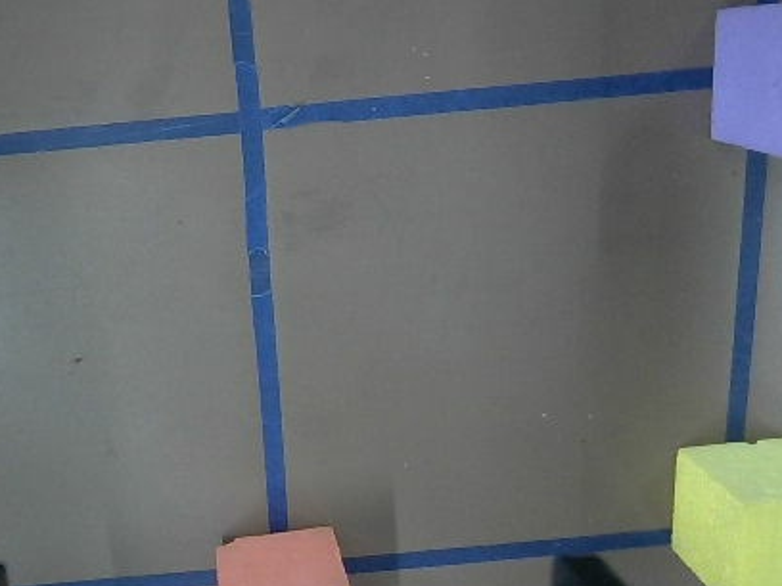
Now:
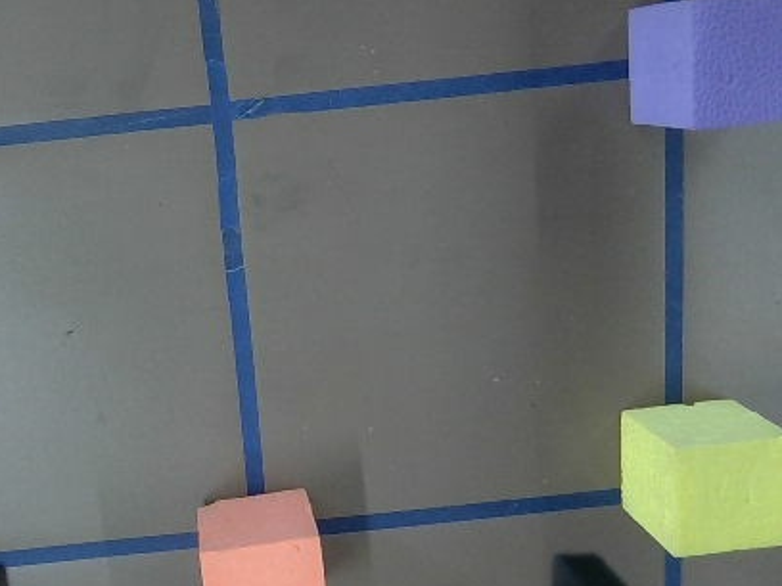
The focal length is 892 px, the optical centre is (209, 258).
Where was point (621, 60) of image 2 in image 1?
[705, 68]
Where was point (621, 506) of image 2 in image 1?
[671, 548]
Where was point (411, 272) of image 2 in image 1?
[456, 300]
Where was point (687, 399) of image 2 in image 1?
[749, 437]
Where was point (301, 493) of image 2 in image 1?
[329, 532]
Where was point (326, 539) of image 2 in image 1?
[355, 582]
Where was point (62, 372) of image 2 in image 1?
[69, 402]
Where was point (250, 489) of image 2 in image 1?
[272, 526]
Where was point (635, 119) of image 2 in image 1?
[716, 135]
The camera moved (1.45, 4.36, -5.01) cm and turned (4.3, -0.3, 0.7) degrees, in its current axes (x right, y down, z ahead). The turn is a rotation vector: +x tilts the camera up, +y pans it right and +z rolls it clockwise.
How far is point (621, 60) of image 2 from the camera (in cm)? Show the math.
Match in image 1: (705, 68)
Lens distortion: small
With the camera's turn undone = (705, 68) rotated by (-4.3, 0.3, -0.7) degrees = (703, 131)
Disparity in x = 703 − 621 = 82 px
Pixels from centre = 703 − 209 = 494 px
Depth = (focal length × move right − pixels from centre × move ahead) ÷ disparity = (892 × 1.45 − 494 × (-5.01)) ÷ 82 = (1293.4 − (-2474.94)) ÷ 82 = 3768.34 ÷ 82 = 46.0 cm
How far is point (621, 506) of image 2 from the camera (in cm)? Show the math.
Match in image 1: (671, 548)
Lens distortion: small
With the camera's turn undone = (671, 548) rotated by (-4.3, 0.3, -0.7) degrees = (694, 619)
Disparity in y = 619 − 506 = 113 px
Pixels from centre = 619 − 258 = 361 px
Depth = (focal length × move down − pixels from centre × move ahead) ÷ disparity = (892 × 4.36 − 361 × (-5.01)) ÷ 113 = (3889.12 − (-1808.61)) ÷ 113 = 5697.73 ÷ 113 = 50.4 cm
